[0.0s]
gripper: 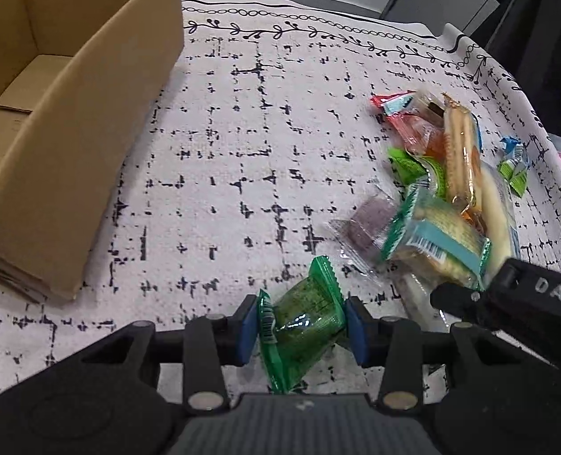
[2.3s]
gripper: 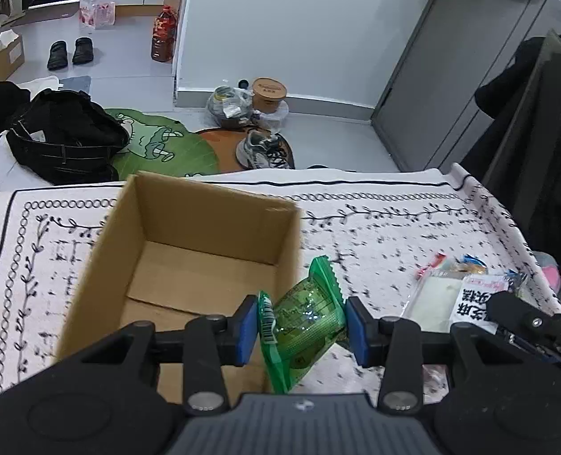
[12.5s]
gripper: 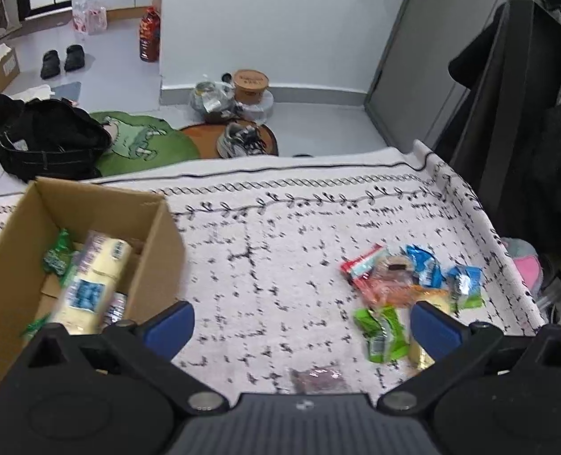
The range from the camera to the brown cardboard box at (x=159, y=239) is 24.9 cm.
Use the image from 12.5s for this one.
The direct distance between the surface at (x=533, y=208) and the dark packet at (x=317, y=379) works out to 34.4 cm.
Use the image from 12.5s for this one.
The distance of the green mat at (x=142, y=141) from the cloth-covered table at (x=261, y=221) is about 91.0 cm.
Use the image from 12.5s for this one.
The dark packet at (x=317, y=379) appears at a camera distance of 26.9 cm.
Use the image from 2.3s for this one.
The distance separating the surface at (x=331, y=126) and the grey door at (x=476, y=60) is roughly 70.8 cm.
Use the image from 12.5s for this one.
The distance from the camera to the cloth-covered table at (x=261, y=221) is 37.9 cm.
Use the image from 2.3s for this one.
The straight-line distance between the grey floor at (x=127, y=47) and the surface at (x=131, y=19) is 50.1 cm.
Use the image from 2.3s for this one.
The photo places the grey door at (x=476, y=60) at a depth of 90.8 cm.
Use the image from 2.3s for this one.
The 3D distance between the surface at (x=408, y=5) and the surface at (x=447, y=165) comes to 69.8 cm.
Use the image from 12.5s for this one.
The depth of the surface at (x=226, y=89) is 115.8 cm.
